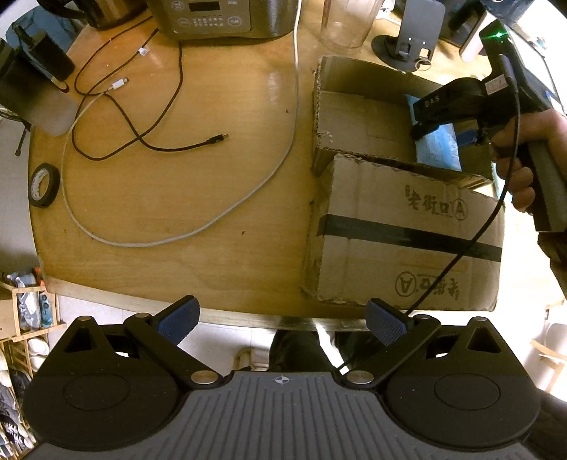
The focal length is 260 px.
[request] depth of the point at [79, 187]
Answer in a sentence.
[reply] That's 29.6 centimeters.
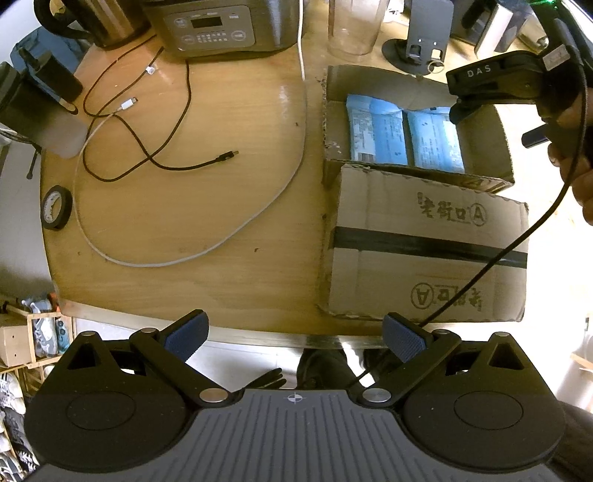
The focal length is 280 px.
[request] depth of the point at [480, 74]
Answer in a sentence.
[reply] That's 13.0 centimeters.
